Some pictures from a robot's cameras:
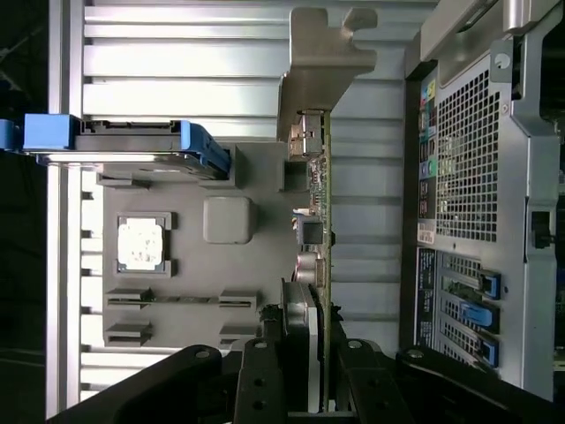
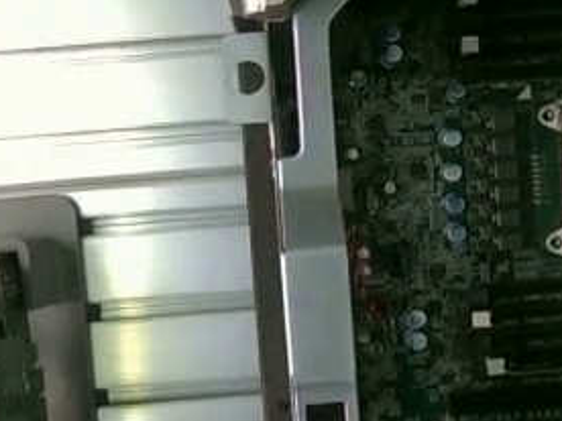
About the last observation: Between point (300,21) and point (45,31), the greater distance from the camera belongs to point (45,31).
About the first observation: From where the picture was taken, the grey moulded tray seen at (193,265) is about 35.0 cm away.
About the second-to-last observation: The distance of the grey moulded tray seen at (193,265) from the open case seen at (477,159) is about 26.5 cm.
